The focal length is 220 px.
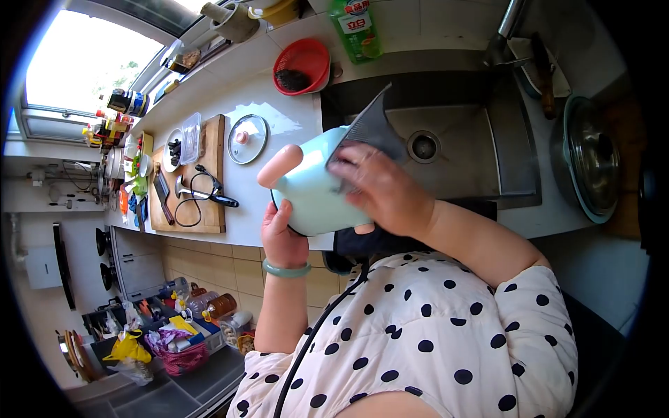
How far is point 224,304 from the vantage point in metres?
1.511

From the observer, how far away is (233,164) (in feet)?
2.062

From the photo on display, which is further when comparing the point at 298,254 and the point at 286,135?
the point at 286,135

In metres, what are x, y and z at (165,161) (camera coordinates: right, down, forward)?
(-0.688, -0.168, 0.706)

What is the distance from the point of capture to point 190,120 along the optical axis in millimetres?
606

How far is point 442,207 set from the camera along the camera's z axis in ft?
0.770

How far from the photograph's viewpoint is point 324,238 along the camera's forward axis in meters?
0.503

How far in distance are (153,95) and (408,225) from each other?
1109 millimetres

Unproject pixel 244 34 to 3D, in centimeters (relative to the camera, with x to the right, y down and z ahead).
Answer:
(-23.2, -45.9, 42.5)

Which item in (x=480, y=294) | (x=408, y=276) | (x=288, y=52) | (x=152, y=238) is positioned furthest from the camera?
(x=152, y=238)

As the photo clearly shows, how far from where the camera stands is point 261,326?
0.302 metres

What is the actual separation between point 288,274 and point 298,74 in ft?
1.593

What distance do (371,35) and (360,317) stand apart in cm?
55.8

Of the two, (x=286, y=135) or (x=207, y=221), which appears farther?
(x=207, y=221)

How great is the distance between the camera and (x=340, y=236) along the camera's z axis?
497mm

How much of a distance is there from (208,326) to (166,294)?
0.768m

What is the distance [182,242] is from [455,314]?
7.729 ft

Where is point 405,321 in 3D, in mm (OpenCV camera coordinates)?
(98, 153, 229)

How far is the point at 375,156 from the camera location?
0.768 ft

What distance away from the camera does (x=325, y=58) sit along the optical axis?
446 mm

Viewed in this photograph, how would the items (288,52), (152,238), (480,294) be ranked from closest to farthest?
(480,294), (288,52), (152,238)

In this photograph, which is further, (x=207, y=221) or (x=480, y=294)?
(x=207, y=221)

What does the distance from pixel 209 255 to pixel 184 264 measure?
52.4cm
